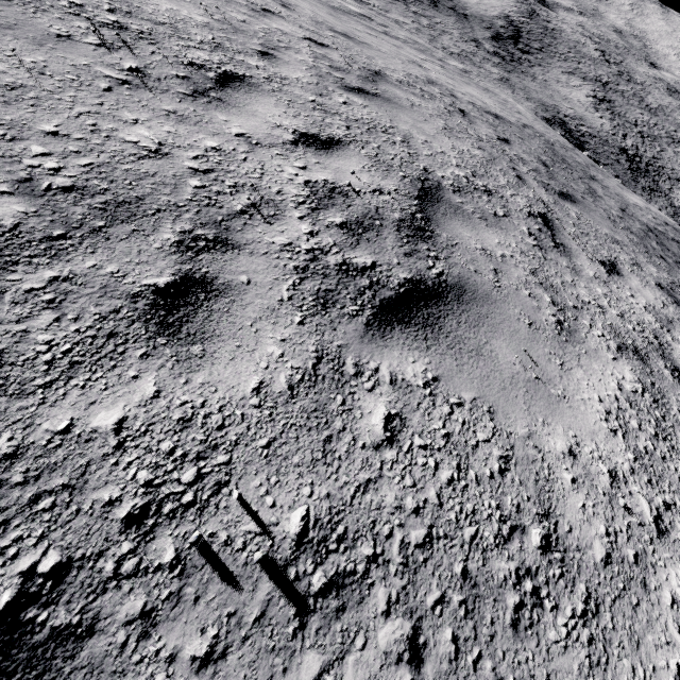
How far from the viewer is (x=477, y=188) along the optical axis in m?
4.16

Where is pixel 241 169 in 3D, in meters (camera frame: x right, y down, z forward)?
(-0.69, -1.19, 2.37)

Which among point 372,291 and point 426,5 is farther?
point 426,5

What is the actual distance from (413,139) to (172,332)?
411cm

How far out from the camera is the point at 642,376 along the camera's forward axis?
283 cm

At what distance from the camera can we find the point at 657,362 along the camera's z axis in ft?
10.2

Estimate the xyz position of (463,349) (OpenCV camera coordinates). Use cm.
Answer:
(76, 6, 210)

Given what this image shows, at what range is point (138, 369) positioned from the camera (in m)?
1.29

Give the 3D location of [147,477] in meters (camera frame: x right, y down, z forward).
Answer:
(-0.62, 0.44, 1.09)

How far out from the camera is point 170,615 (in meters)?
0.93

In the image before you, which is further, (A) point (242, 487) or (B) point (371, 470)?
(B) point (371, 470)

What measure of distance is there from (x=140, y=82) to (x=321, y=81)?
2.54m

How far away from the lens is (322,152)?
9.92 feet

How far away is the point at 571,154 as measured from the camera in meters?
12.0

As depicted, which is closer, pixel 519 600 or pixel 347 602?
pixel 347 602

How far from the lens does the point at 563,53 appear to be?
62781 mm

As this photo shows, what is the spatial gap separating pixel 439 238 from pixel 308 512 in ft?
7.95

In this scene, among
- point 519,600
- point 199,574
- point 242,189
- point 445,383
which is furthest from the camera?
point 242,189

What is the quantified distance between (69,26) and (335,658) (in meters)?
4.30

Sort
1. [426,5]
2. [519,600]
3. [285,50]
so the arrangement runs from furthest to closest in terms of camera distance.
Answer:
[426,5] > [285,50] > [519,600]

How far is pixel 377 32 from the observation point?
13742 mm

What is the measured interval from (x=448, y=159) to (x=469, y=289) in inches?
106

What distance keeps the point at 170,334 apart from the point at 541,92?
201 feet
